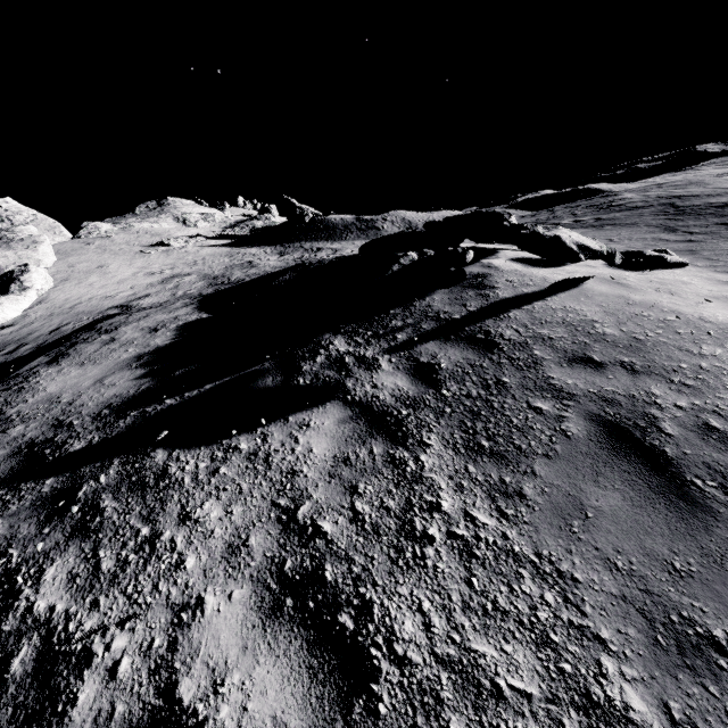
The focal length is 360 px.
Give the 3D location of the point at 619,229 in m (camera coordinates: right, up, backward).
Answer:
(8.62, 4.55, -12.28)

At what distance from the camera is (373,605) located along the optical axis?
2518mm

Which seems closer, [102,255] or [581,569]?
[581,569]

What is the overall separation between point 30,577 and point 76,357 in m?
6.95

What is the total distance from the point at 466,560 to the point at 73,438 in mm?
4761

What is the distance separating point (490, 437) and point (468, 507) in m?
0.93

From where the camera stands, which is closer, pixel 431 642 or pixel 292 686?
pixel 292 686

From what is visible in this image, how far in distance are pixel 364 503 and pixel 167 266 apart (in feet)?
104

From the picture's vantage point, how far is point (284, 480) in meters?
3.47

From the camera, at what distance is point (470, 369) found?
4875 mm

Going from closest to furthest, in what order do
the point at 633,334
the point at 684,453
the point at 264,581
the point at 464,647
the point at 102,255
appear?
the point at 464,647, the point at 264,581, the point at 684,453, the point at 633,334, the point at 102,255

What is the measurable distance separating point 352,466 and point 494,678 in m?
1.89

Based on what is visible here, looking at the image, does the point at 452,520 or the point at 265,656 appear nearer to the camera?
the point at 265,656

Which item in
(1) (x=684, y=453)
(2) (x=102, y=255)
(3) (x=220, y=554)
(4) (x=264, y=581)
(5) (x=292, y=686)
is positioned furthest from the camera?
(2) (x=102, y=255)

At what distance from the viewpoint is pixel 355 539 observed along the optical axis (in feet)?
9.64

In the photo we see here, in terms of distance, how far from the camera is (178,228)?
48.5 m

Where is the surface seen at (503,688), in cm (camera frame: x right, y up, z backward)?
(81, -190, -213)

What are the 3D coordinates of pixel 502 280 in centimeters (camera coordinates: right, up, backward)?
(270, 163, -711)

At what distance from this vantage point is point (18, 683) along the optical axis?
86.1 inches

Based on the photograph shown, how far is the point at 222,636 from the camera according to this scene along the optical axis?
7.78 feet

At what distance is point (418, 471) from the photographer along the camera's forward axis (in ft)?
11.6

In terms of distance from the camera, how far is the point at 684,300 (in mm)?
5488

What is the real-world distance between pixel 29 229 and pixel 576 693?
163ft
